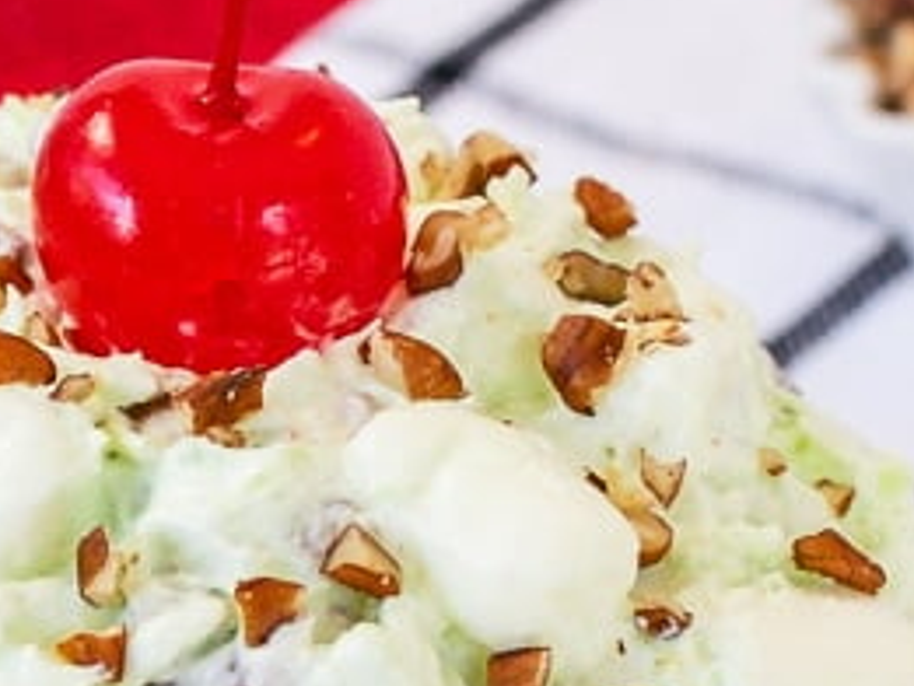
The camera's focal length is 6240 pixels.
Q: I need the width of the mini marshmallow seen at (x=495, y=526). Give it in centimetres. Round it. Format: JSON
A: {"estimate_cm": 1}
Q: What's the physical length of the mini marshmallow seen at (x=495, y=526), in centimetres? Round it. Format: JSON
A: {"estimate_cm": 2}
